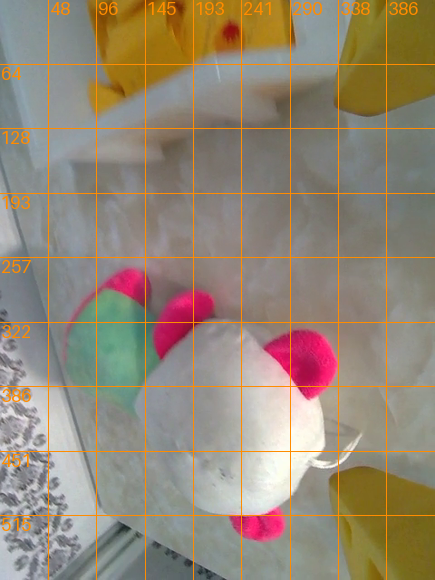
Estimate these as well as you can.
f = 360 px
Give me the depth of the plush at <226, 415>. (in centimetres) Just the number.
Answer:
18.3
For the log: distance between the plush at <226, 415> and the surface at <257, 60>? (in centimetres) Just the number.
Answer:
16.0
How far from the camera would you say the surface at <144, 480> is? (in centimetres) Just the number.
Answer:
38.8
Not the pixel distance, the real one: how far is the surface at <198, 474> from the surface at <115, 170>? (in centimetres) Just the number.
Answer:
23.2
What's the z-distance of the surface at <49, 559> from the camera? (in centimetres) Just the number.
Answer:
42.6
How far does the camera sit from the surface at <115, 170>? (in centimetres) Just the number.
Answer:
28.7
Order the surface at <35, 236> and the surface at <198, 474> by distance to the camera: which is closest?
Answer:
surface at <198, 474>
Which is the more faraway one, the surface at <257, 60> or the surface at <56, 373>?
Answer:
surface at <56, 373>
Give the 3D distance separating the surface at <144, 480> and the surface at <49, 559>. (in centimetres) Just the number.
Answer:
17.3
